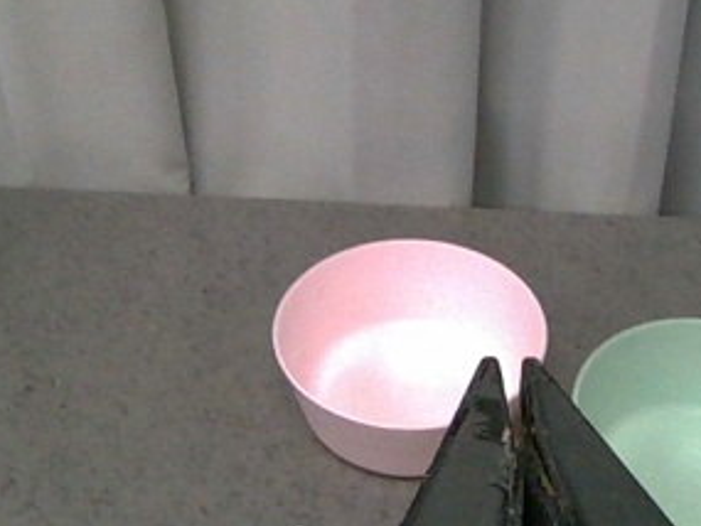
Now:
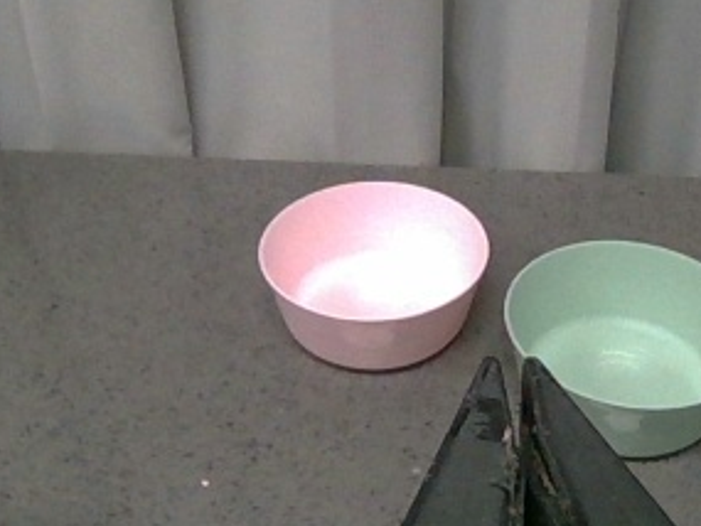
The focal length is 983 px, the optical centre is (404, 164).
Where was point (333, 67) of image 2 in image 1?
[352, 97]
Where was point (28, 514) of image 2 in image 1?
out of view
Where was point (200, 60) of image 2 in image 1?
[198, 86]
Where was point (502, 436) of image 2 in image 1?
on the gripper
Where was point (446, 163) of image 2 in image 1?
[480, 203]
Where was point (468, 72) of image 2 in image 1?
[506, 100]
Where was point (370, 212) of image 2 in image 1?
[402, 275]
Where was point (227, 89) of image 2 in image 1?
[229, 119]
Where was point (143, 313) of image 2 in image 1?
[135, 398]
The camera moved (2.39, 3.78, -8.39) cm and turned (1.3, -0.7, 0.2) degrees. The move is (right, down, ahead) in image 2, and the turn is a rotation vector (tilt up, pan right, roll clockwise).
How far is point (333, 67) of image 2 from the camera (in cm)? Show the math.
In image 1: (352, 97)
Lens distortion: small
Corrected for the turn = (352, 97) rotated by (-1.3, 0.7, -0.2) degrees = (364, 120)
Shift in y = 120 − 67 = 53 px
Pixels from centre = 120 − 164 = -44 px
Depth = (focal length × move down − pixels from centre × move ahead) ÷ shift = (983 × 3.78 − (-44) × (-8.39)) ÷ 53 = (3715.74 − 369.16) ÷ 53 = 3346.58 ÷ 53 = 63.1 cm
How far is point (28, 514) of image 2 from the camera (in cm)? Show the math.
In image 1: out of view, so can't triangulate
Estimated depth ≈ 42.2 cm
